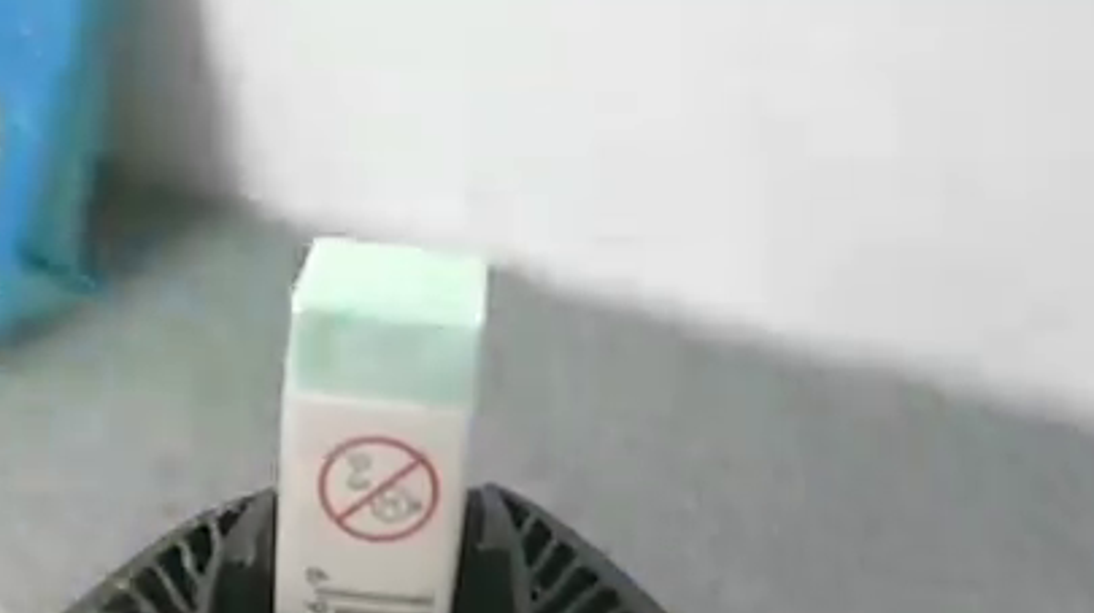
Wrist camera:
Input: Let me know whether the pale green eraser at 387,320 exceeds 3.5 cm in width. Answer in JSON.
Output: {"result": false}
